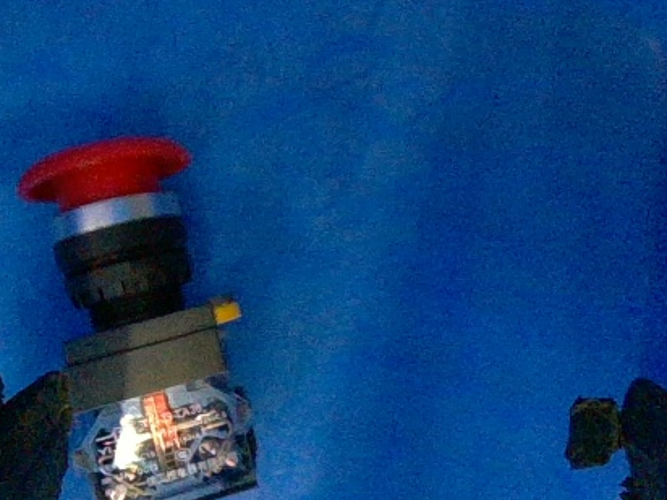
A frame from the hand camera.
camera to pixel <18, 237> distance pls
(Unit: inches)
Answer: about 6.3 inches
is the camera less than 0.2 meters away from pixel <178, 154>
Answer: yes
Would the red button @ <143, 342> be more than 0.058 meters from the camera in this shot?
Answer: yes
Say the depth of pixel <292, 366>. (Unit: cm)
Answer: about 18.0 centimeters
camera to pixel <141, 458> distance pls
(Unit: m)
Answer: about 0.138 meters
